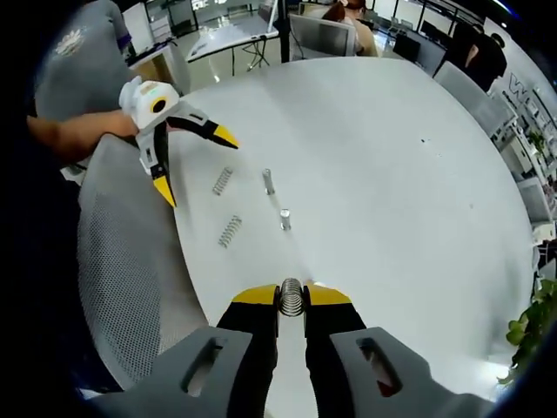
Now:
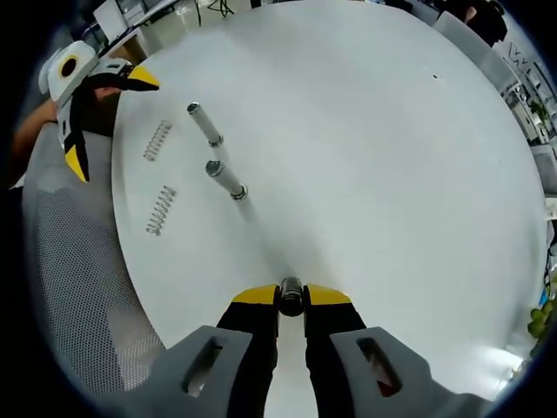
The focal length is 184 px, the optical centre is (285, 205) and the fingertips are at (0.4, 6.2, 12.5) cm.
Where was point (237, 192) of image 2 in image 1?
[286, 224]
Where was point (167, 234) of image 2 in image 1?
[235, 248]
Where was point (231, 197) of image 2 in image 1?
[281, 228]
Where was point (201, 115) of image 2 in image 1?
[270, 178]
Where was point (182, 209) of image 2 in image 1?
[246, 234]
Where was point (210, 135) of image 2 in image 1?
[269, 188]
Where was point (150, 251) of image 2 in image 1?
[218, 259]
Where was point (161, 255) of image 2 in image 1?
[228, 262]
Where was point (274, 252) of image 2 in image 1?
[306, 270]
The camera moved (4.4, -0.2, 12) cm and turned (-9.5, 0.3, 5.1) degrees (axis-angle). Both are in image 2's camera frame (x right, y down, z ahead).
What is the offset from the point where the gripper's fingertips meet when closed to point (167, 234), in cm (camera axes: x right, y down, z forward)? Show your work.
Match in image 1: (235, 248)
Lens distortion: too large to triangulate
Depth by eye ≈ 16.0 cm
Right of the camera ≈ -12.1 cm
Down from the camera ≈ 3.0 cm
Offset = (right, down, depth) - fingertips = (-12.1, 3.0, 16.0) - (0.4, 6.2, 12.5) = (-12.5, -3.2, 3.5) cm
Is that point where the fingertips would close? no
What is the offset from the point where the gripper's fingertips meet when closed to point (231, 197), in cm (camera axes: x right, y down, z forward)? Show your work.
Match in image 1: (281, 228)
Lens distortion: small
Corrected for the turn = (281, 228) rotated by (9.5, -0.3, -5.1) degrees = (281, 198)
Disparity in x = 281 - 231 = 50 px
Pixels from centre = 281 - 285 = -4 px
Depth = (focal length · move right - pixels from centre · move ahead) / disparity = (184 · 4.4 - (-4) · 12) / 50 = (809.6 - (-48)) / 50 = 857.6 / 50 = 17.2 cm
Right of the camera ≈ -5.2 cm
Down from the camera ≈ -0.8 cm
Offset = (right, down, depth) - fingertips = (-5.2, -0.8, 17.2) - (0.4, 6.2, 12.5) = (-5.6, -7.0, 4.7) cm
Is that point where the fingertips would close? no
